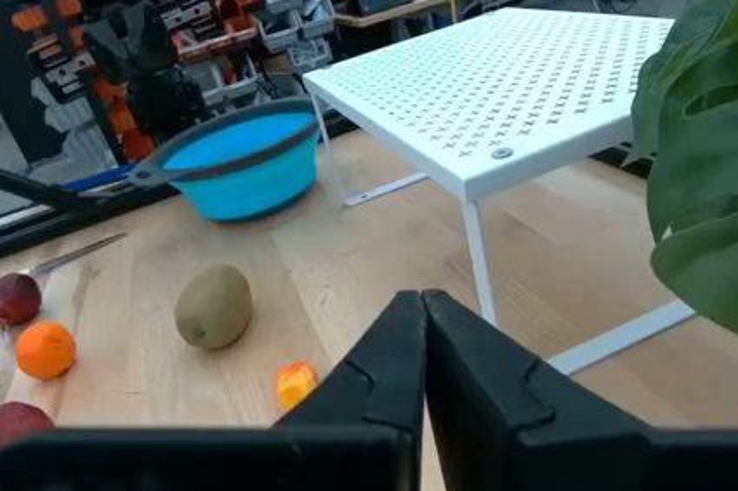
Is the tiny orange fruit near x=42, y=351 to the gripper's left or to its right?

For alignment with the tiny orange fruit near x=42, y=351, the direction of travel is left.

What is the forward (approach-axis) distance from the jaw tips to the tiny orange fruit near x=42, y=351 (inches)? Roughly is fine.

Projected onto the approach axis, the distance from the fingertips to the tiny orange fruit near x=42, y=351 comes to 10 inches.

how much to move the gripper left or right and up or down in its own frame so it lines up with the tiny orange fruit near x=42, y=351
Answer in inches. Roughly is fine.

To center the tiny orange fruit near x=42, y=351 on the tool axis, the gripper moves 10 inches left and 7 inches down.

